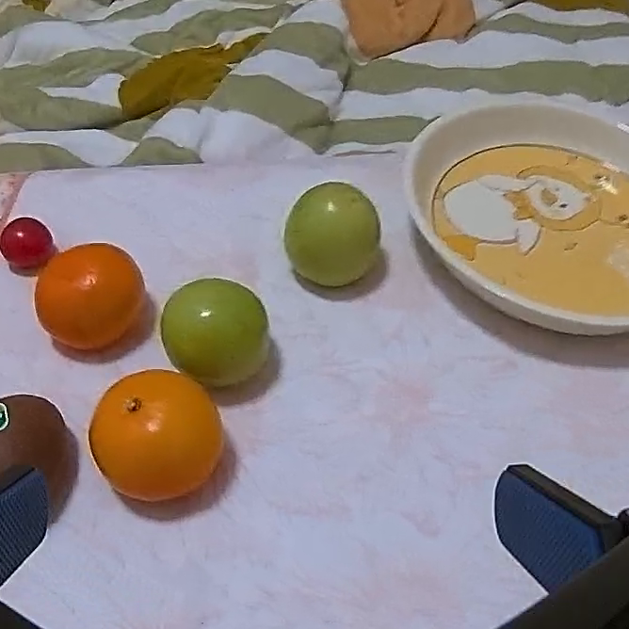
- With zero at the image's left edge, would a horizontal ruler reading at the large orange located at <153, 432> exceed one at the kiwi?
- yes
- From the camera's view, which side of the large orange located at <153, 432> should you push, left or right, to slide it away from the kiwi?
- left
